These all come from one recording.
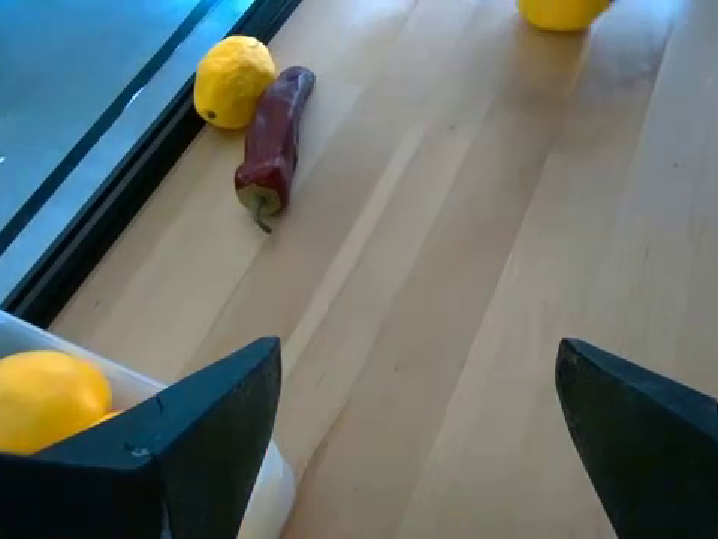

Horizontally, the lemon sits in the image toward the left.
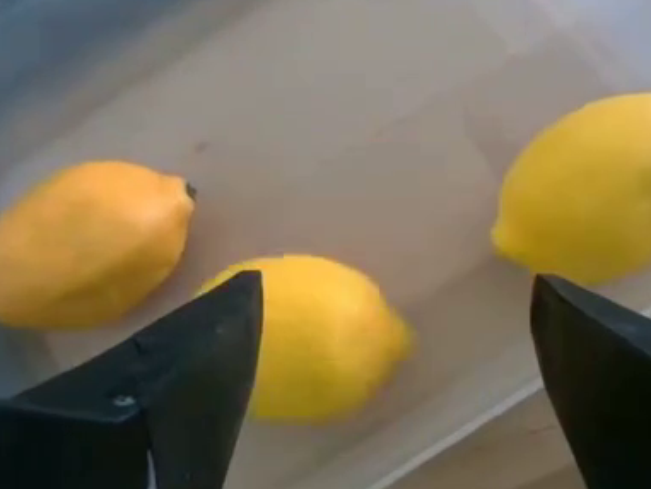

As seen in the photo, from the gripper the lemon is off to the right.
